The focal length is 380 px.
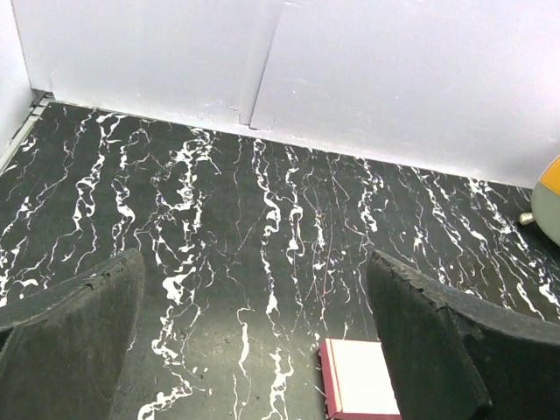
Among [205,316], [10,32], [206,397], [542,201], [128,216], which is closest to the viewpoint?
[206,397]

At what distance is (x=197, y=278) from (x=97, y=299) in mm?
383

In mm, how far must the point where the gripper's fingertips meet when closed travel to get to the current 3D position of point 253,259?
379

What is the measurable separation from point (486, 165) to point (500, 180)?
5.1 cm

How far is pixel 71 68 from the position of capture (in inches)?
24.90

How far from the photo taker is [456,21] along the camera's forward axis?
62.7cm

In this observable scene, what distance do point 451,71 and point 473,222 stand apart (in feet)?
0.919

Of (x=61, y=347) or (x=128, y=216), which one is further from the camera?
(x=128, y=216)

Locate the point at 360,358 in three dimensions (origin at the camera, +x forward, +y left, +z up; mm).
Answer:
(434, -91, -169)

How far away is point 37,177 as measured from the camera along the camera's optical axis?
0.515m

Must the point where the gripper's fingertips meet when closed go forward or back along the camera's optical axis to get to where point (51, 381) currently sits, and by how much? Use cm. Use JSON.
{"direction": "back", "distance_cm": 6.9}

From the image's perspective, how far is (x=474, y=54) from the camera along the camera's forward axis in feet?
2.196

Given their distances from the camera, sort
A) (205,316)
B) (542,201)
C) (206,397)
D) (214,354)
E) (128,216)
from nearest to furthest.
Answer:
(206,397) → (214,354) → (205,316) → (128,216) → (542,201)

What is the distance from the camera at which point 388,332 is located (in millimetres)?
126

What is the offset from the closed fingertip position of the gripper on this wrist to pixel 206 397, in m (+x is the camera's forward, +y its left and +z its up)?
(0.234, 0.065, -0.174)

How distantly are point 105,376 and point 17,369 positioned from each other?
0.145 ft

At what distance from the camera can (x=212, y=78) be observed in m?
0.666

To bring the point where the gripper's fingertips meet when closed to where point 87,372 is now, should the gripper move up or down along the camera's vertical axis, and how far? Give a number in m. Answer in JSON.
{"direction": "down", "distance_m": 0.024}

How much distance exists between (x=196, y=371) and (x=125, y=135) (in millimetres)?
416

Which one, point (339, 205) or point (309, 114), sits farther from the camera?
point (309, 114)

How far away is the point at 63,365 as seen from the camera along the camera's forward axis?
0.085 m

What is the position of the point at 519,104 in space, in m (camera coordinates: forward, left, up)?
(0.746, -0.459, 0.202)

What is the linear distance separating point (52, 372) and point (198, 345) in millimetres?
359

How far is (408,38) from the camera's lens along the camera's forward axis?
0.643m

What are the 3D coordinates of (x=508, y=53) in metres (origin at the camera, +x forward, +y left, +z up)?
(0.672, -0.395, 0.270)

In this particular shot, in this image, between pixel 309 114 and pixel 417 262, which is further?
pixel 309 114

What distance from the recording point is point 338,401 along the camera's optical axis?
395 millimetres
